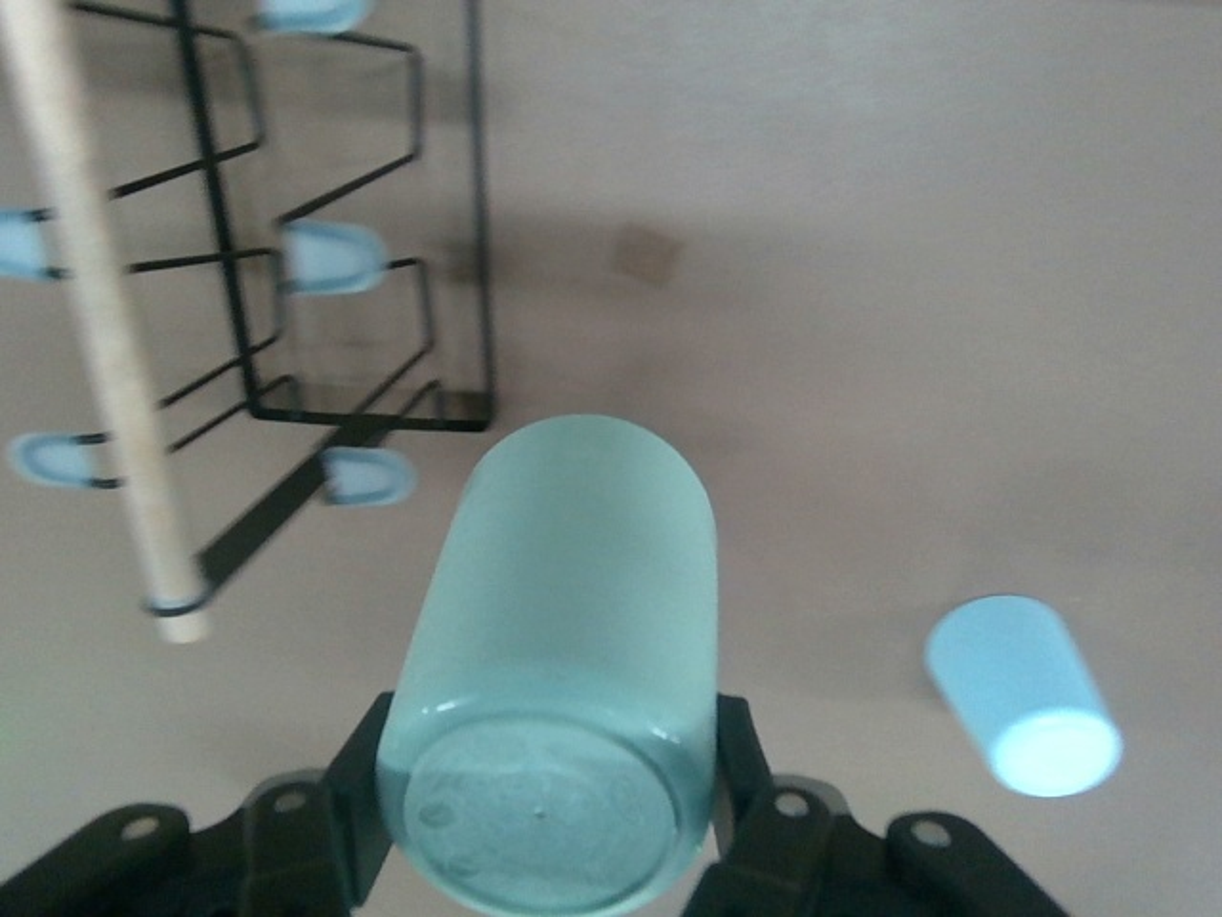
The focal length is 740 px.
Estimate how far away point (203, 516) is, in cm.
43.2
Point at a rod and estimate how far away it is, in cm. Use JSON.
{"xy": [41, 52], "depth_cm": 17.4}
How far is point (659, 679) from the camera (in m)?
0.128
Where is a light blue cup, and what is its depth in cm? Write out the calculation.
Location: (1003, 660)
Edges: (969, 732), (1084, 661)
Apparent span = √((1084 - 969)² + (732 - 661)²) = 135 px
Actual span ≈ 6.8 cm
Depth = focal length × actual span / apparent span = 740 × 6.8 / 135 = 37.3 cm
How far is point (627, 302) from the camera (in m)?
0.360
